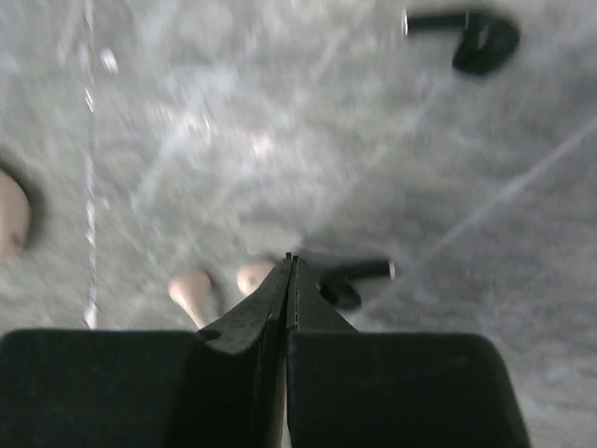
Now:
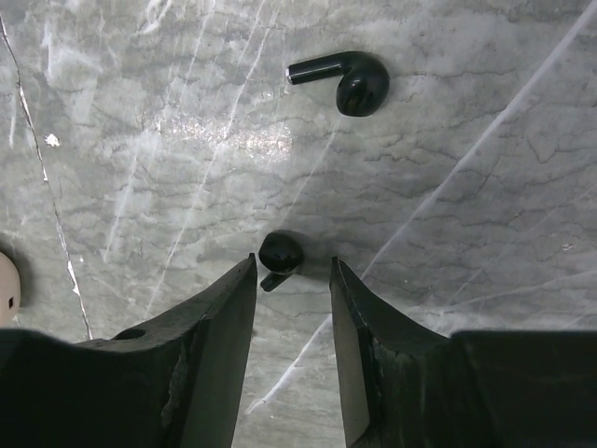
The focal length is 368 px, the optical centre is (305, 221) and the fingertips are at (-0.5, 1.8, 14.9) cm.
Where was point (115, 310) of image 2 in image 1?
[129, 265]
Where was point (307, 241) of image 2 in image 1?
[371, 214]
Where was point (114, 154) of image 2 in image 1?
[177, 87]
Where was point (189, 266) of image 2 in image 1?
[230, 226]
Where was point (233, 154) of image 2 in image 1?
[315, 106]
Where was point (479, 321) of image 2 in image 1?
[536, 327]
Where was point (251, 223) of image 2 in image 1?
[313, 186]
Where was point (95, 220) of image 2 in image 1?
[135, 160]
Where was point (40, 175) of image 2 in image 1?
[84, 100]
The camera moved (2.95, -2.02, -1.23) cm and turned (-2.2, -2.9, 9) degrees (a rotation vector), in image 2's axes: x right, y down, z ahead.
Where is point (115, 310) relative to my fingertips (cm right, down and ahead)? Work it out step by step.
Match in image 1: (129, 265)
Lens distortion: small
Without the rotation = (129, 265) rotated by (2.2, 2.9, -9) degrees = (160, 275)
Shift in x = 160 − 115 = 45 px
Pixels from centre = 160 − 305 = -145 px
Depth = (focal length × move right − pixels from centre × move ahead) ÷ shift = (368 × 2.95 − (-145) × (-1.23)) ÷ 45 = (1085.6 − 178.35) ÷ 45 = 907.25 ÷ 45 = 20.2 cm
Right of the camera = (x − centre x) × depth ÷ focal length = (115 − 305) × 20.2 ÷ 368 = -10.4 cm
Down from the camera = (y − centre y) × depth ÷ focal length = (310 − 221) × 20.2 ÷ 368 = 4.9 cm
From the fingertips = (right, down, depth) − fingertips = (-10.4, 4.9, 20.2) − (-0.5, 1.8, 14.9) = (-9.9, 3.1, 5.3) cm
If I closed now, would that point be between the fingertips? no
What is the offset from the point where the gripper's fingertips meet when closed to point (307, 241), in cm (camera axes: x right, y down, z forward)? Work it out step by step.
Match in image 1: (371, 214)
Lens distortion: small
Without the rotation = (371, 214) rotated by (2.2, 2.9, -9) degrees = (387, 188)
Shift in x = 387 − 307 = 80 px
Pixels from centre = 387 − 305 = 82 px
Depth = (focal length × move right − pixels from centre × move ahead) ÷ shift = (368 × 2.95 − 82 × (-1.23)) ÷ 80 = (1085.6 − (-100.86)) ÷ 80 = 1186.46 ÷ 80 = 14.8 cm
Right of the camera = (x − centre x) × depth ÷ focal length = (307 − 305) × 14.8 ÷ 368 = 0.1 cm
Down from the camera = (y − centre y) × depth ÷ focal length = (241 − 221) × 14.8 ÷ 368 = 0.8 cm
From the fingertips = (right, down, depth) − fingertips = (0.1, 0.8, 14.8) − (-0.5, 1.8, 14.9) = (0.6, -1.0, -0.1) cm
If I closed now, would that point be between the fingertips? maybe
